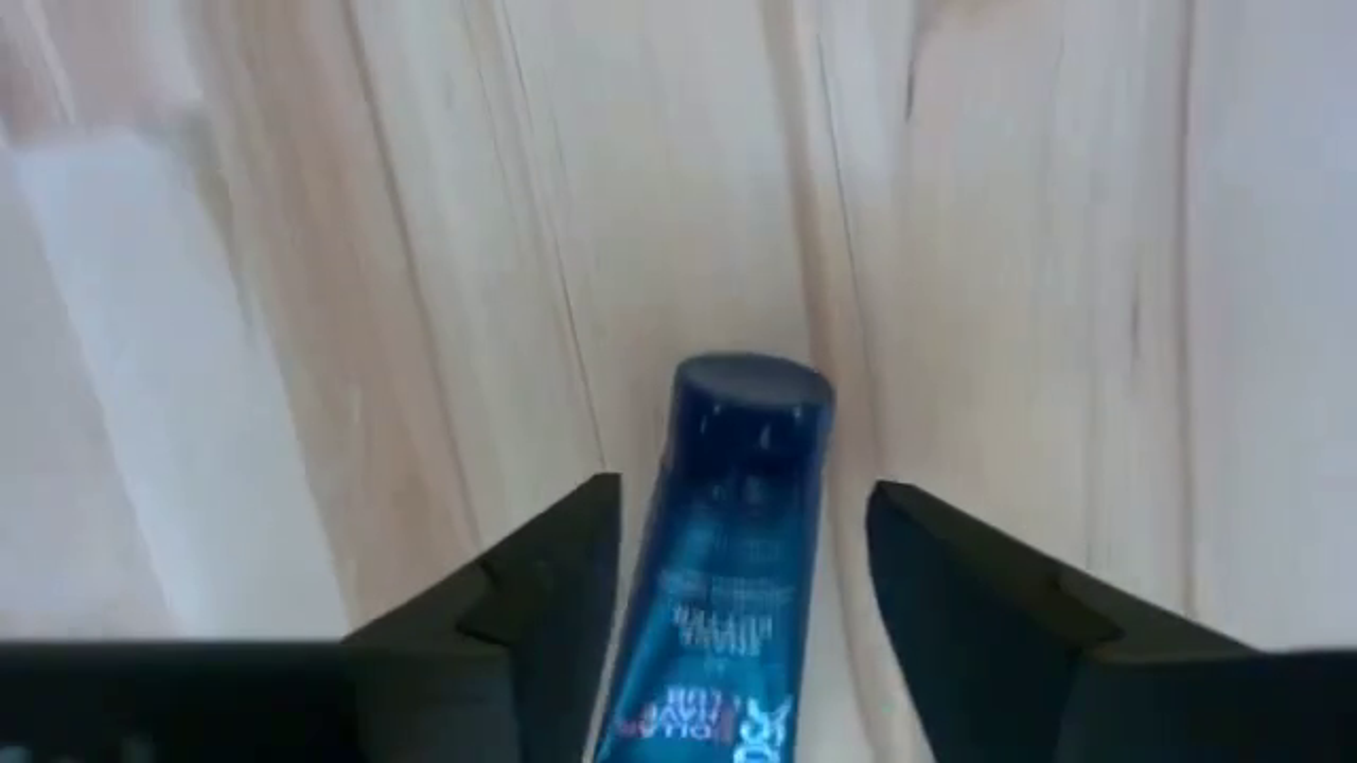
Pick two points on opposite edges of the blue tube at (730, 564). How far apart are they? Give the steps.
True size ≈ 2.7 cm
Endpoints: (640, 554), (811, 573)
Size in pixels = √((811 − 640)² + (573 − 554)²) = 172 px
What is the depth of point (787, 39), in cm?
12.7
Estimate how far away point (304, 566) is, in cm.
15.5
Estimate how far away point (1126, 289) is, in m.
0.13
